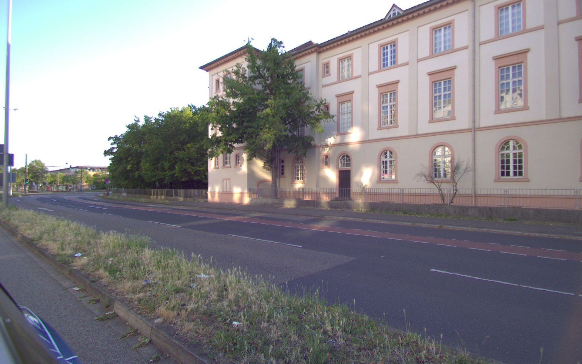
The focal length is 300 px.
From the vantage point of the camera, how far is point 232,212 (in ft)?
67.6

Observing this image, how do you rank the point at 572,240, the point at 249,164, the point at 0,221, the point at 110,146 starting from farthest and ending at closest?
the point at 110,146
the point at 249,164
the point at 0,221
the point at 572,240

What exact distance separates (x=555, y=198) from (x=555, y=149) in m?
2.39

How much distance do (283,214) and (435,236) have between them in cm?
965

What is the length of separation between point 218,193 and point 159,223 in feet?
49.5

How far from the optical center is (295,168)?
1068 inches

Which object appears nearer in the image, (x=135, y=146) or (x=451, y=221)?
(x=451, y=221)

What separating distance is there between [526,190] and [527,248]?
1067cm

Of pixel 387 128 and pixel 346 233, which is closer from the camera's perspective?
pixel 346 233

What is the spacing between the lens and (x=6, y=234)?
31.9ft

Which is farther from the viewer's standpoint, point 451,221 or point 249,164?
point 249,164

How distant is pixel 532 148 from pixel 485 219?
18.7 feet

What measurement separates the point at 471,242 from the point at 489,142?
11.4m

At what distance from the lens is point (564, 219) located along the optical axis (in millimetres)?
11995

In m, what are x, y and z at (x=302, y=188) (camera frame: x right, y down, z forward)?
(1.42, 0.63, 25.97)

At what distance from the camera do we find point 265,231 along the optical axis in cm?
1048

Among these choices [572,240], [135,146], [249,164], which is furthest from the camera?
[135,146]

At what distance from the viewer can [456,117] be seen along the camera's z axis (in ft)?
60.7

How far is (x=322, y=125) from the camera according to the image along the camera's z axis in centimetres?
2527

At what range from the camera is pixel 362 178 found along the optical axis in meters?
22.7

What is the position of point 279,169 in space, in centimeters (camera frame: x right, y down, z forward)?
(-65, -107, 2793)

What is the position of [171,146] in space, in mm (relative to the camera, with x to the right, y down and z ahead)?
(-13377, -3915, 35242)

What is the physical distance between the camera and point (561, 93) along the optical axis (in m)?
15.3
